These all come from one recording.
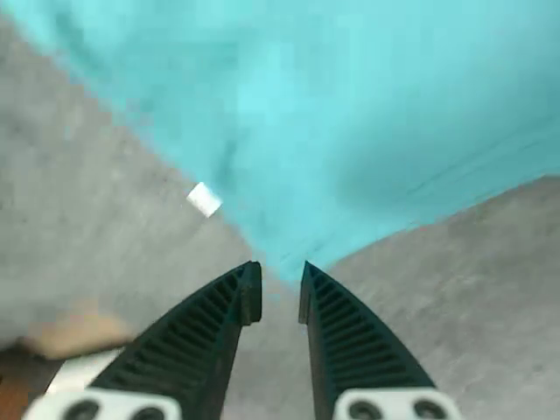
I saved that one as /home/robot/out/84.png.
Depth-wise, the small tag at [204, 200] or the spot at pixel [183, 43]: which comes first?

the spot at pixel [183, 43]

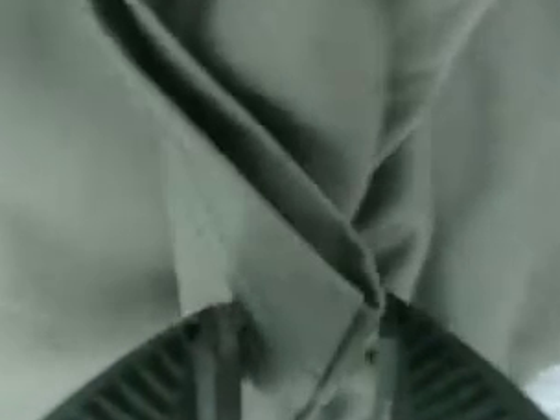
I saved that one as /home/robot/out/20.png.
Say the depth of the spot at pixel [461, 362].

12 cm

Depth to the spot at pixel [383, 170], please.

14 cm

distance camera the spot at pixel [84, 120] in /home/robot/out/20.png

15 cm

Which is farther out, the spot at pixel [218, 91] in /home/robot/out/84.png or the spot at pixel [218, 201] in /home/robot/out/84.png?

the spot at pixel [218, 201] in /home/robot/out/84.png

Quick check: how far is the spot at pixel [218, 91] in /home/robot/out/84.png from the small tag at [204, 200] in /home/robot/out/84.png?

5 cm

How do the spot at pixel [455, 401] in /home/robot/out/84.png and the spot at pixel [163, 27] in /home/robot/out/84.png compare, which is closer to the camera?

the spot at pixel [163, 27] in /home/robot/out/84.png

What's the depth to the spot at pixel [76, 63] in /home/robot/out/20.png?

14 cm

